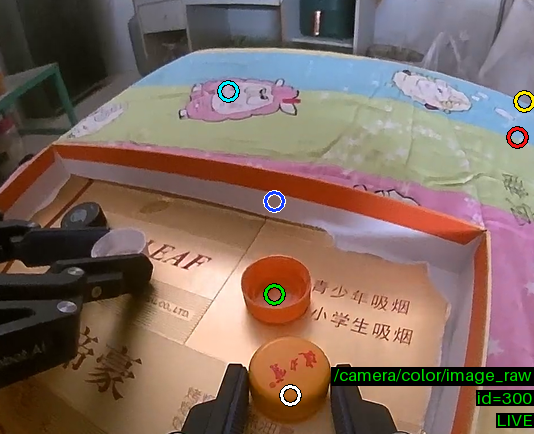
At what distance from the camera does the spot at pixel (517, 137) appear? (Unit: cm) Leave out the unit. 27.4
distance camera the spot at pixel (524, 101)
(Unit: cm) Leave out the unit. 91.3
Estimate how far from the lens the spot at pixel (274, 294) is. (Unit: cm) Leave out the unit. 15.6
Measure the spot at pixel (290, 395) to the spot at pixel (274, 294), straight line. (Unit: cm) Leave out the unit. 5.6
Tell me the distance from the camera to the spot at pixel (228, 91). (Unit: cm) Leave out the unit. 35.0
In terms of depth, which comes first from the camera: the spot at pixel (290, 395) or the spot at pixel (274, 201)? spot at pixel (290, 395)
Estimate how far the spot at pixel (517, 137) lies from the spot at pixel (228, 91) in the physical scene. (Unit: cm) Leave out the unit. 29.1
